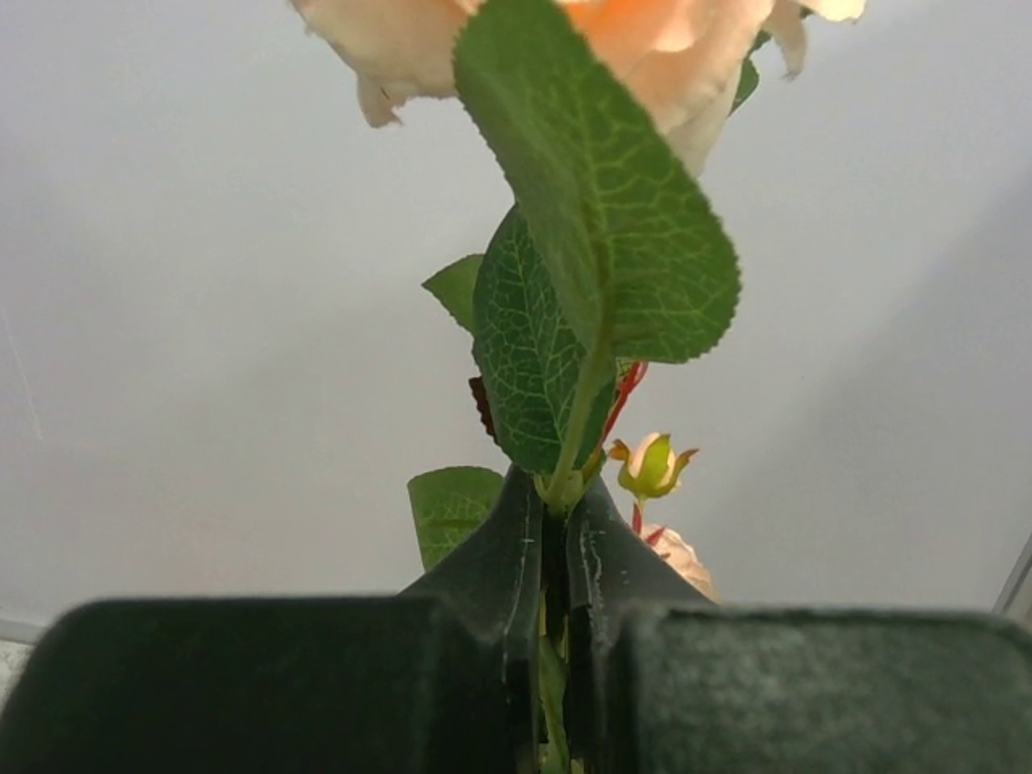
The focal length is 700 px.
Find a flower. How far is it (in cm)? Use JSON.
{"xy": [652, 466], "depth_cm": 32.1}
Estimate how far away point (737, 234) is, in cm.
56.9
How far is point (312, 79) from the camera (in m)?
0.536
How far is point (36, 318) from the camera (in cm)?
62.0
